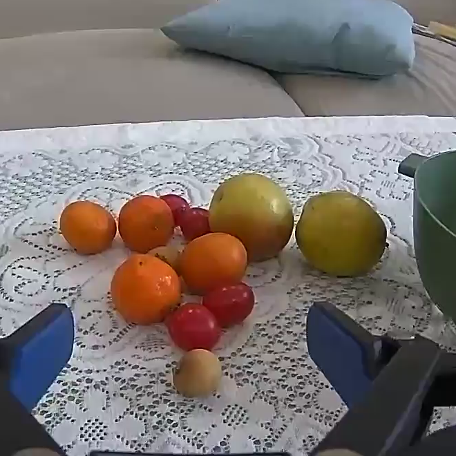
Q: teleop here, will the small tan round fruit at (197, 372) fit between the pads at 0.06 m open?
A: Yes.
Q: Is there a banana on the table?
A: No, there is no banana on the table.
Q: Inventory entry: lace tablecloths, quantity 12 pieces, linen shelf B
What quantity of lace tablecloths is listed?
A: 12 pieces
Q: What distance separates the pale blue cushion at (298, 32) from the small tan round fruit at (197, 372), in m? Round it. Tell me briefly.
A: About 0.71 m apart.
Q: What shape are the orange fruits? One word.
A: Round
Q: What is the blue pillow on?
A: The blue pillow is on the beige sofa.
